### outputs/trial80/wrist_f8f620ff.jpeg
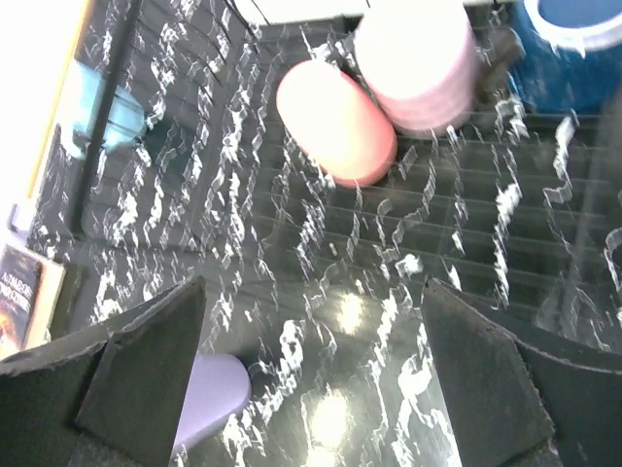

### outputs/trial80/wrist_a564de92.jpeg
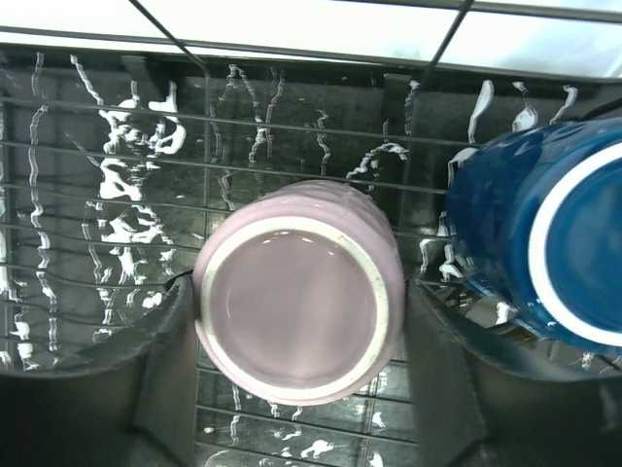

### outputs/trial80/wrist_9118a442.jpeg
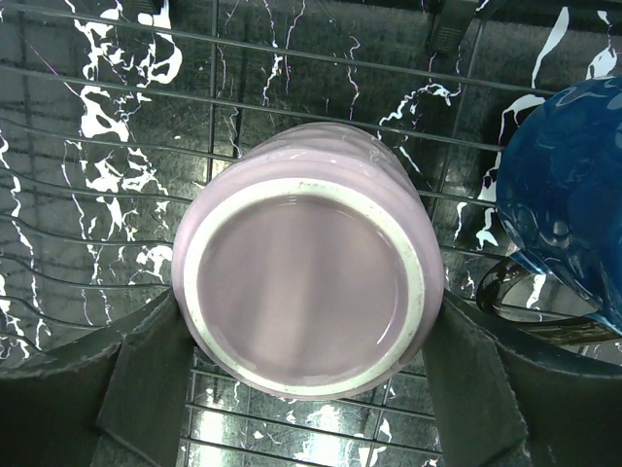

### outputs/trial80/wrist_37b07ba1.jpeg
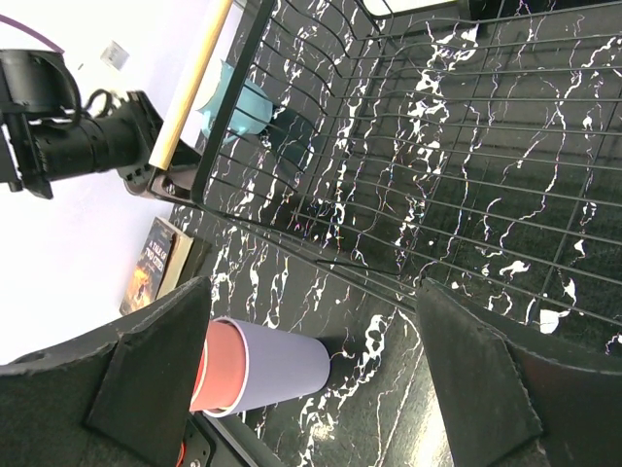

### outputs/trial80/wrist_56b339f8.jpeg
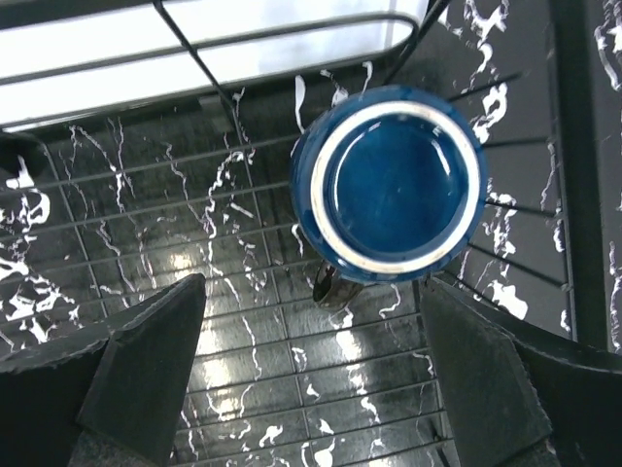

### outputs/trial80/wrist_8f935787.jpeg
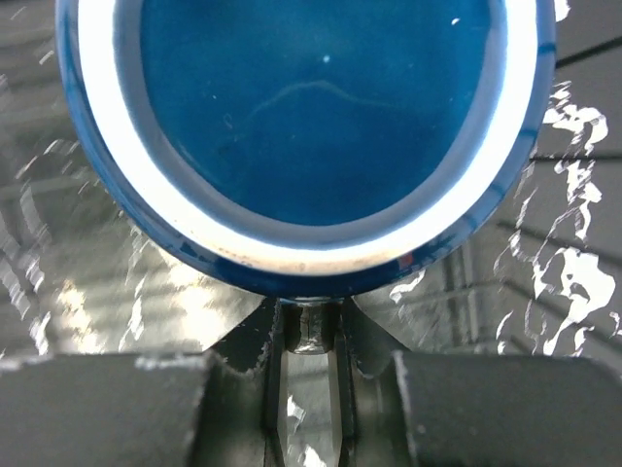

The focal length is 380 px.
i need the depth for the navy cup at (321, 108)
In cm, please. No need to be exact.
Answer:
8
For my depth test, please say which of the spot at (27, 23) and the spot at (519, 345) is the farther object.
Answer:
spot at (519, 345)
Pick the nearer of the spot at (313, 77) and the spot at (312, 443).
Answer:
spot at (313, 77)
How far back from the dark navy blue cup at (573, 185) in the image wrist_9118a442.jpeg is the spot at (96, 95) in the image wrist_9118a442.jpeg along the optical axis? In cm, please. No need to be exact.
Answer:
8
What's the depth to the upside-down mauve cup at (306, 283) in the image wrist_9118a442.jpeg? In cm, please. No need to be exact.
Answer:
11
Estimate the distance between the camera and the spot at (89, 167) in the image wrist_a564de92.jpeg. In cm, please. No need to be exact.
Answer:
25
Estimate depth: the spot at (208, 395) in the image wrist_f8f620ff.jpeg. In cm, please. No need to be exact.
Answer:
35
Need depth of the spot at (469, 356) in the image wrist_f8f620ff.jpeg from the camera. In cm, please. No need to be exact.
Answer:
10
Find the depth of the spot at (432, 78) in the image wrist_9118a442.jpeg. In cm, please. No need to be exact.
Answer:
19
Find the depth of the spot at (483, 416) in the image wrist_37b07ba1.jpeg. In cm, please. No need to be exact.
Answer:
9
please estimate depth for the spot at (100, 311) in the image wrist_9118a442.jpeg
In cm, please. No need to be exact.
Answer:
25
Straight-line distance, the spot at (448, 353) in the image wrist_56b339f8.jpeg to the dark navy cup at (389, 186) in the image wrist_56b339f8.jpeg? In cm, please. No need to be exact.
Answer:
7
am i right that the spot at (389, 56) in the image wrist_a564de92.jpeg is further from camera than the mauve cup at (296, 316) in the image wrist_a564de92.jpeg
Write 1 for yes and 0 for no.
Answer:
1
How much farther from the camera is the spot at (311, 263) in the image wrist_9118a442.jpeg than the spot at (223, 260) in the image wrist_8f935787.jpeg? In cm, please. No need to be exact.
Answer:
4
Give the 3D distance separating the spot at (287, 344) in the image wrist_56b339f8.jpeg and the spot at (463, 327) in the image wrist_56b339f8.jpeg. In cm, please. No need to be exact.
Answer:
20
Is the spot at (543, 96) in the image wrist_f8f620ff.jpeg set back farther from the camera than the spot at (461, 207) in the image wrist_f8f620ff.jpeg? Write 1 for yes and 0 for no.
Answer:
0
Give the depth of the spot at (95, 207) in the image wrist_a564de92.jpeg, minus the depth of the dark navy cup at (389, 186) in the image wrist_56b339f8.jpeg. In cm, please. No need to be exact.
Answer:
10
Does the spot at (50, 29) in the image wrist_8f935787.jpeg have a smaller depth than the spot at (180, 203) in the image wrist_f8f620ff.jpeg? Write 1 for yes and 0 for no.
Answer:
1
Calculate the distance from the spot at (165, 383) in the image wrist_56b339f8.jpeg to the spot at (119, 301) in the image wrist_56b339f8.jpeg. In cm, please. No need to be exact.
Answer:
19
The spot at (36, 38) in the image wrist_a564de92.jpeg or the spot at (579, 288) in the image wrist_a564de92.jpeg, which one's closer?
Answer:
spot at (579, 288) in the image wrist_a564de92.jpeg
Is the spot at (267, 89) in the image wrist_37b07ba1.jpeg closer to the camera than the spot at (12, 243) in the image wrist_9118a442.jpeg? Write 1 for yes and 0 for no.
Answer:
0
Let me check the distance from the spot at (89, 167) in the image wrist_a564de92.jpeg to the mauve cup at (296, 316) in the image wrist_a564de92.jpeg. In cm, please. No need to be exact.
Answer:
21
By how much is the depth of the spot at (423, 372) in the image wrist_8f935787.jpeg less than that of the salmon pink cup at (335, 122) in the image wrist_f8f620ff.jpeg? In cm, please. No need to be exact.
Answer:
26
